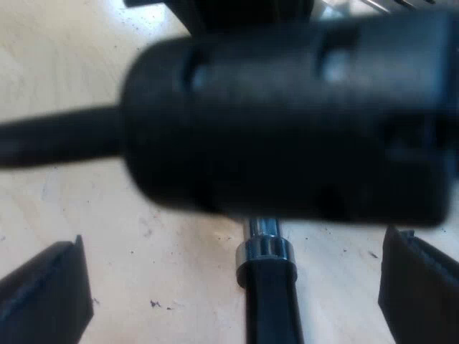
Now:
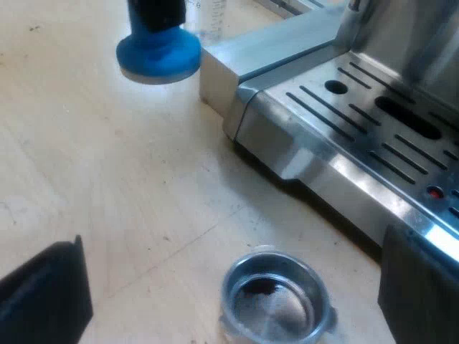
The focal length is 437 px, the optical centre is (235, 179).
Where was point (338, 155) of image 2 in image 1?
out of view
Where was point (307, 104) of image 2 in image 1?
out of view
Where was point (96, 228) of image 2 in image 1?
[61, 94]
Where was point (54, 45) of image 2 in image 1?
out of view
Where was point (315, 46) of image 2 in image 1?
out of view
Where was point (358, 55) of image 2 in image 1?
out of view
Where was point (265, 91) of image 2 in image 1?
out of view
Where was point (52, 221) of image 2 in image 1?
[13, 88]
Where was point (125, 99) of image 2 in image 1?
out of view
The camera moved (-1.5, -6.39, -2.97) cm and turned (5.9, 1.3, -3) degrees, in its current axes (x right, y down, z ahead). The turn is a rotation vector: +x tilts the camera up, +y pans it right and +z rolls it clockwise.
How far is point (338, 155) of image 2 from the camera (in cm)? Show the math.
Match in image 1: out of view, so can't triangulate
Depth by eye ≈ 29.8 cm
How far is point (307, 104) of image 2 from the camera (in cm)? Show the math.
Match in image 1: out of view, so can't triangulate
Depth by eye ≈ 33.1 cm
